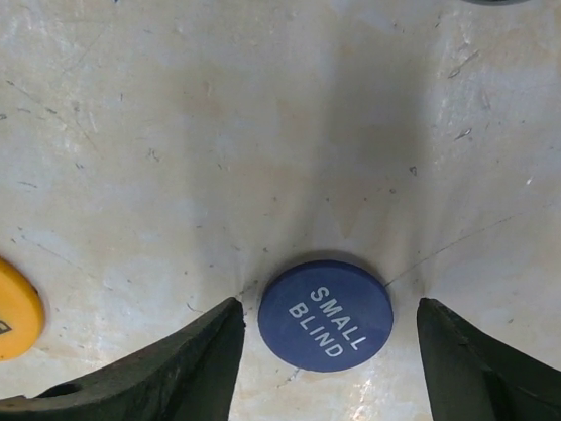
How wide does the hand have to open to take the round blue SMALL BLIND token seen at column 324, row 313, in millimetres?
~46 millimetres
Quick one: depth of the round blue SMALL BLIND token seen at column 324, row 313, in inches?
~5.8 inches
